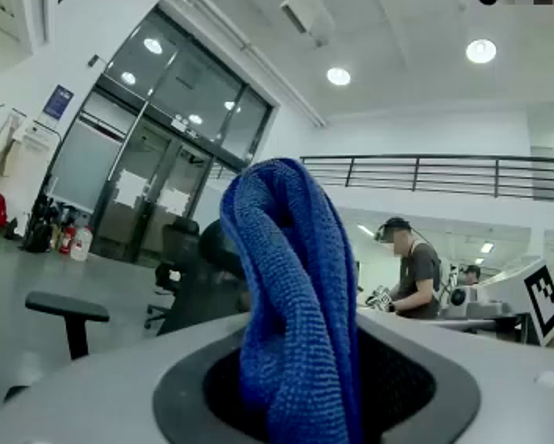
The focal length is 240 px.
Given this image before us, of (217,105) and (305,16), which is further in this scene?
(217,105)

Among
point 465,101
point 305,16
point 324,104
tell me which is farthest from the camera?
point 324,104

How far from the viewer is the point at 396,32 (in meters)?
3.13

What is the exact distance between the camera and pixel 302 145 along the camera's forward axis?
229.16 inches

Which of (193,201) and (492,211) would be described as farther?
(193,201)

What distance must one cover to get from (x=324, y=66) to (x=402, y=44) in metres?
1.83

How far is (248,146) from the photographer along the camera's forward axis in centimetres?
516.6

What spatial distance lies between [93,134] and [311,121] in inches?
190.52

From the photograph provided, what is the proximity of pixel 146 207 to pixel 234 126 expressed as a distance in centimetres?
243.2

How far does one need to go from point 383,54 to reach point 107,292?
588.8cm

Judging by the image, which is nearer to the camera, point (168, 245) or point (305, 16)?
point (168, 245)

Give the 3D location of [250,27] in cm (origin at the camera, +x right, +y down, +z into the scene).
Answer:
(-64.3, -381.4, 380.9)

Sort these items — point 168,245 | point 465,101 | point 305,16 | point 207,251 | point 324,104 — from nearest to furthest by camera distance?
point 207,251 < point 168,245 < point 305,16 < point 465,101 < point 324,104

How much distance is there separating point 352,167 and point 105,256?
4921 mm

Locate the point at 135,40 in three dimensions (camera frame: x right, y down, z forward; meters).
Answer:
(-2.522, -2.982, 3.100)

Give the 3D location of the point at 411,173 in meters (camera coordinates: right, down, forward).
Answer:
(2.495, -0.875, 3.888)

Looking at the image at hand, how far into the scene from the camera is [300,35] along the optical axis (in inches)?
149.22

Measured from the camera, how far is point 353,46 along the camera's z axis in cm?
382.1

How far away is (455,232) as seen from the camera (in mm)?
3626

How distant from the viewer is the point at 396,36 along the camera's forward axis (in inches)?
126.36

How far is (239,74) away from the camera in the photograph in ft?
14.68

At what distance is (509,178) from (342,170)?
10.627 feet

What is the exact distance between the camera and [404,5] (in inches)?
102.78
